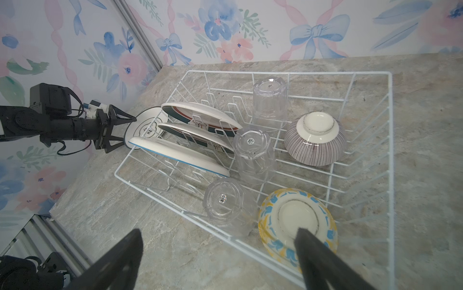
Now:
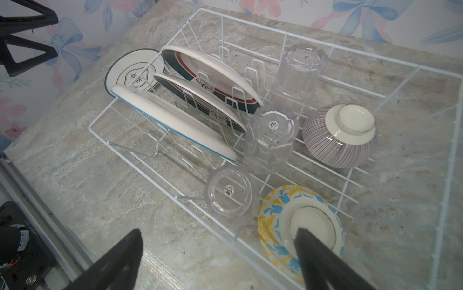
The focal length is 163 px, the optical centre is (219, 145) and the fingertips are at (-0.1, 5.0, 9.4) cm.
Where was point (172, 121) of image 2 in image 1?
[174, 154]
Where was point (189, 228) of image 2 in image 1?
[202, 246]
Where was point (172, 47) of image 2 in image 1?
[168, 103]
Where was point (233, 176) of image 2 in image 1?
[225, 187]
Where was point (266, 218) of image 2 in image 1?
[262, 220]
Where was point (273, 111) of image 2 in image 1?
[249, 130]
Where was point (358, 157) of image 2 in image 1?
[332, 153]
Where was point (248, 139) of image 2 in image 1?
[236, 157]
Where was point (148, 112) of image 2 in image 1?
[157, 151]
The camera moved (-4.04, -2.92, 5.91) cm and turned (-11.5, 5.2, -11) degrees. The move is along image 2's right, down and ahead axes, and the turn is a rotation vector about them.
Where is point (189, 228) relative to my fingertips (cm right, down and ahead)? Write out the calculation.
Match in image 1: (202, 246)
Lens distortion: small
Without the rotation = (202, 246) rotated by (11.5, -5.2, 11) degrees = (175, 201)
Parallax in y = 201 - 228 = -27 px
Pixels from centre = 201 - 145 = 56 px
Depth = (focal length * move down - pixels from centre * move ahead) / parallax = (163 * (-2.92) - 56 * 5.91) / (-27) = (-475.96 - 330.96) / (-27) = -806.92 / (-27) = 29.9 cm
Right of the camera ≈ -5.4 cm
Down from the camera ≈ 14.2 cm
Offset = (right, down, depth) - fingertips = (-5.4, 14.2, 29.9) - (-0.1, 5.0, 9.4) = (-5.3, 9.2, 20.5) cm
If I closed now, would that point be between the fingertips? no
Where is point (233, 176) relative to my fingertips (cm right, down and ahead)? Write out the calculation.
Match in image 1: (225, 187)
Lens distortion: small
Without the rotation = (225, 187) rotated by (11.5, -5.2, 11) degrees = (205, 153)
Parallax in x = 205 - 233 = -28 px
Pixels from centre = 205 - 219 = -14 px
Depth = (focal length * move right - pixels from centre * move ahead) / parallax = (163 * (-4.04) - (-14) * 5.91) / (-28) = (-658.52 - (-82.74)) / (-28) = -575.78 / (-28) = 20.6 cm
Right of the camera = (x - centre x) * depth / focal length = (233 - 219) * 20.6 / 163 = 1.8 cm
Down from the camera = (y - centre y) * depth / focal length = (176 - 145) * 20.6 / 163 = 3.9 cm
Offset = (right, down, depth) - fingertips = (1.8, 3.9, 20.6) - (-0.1, 5.0, 9.4) = (1.9, -1.1, 11.2) cm
If I closed now, would that point be between the fingertips? no
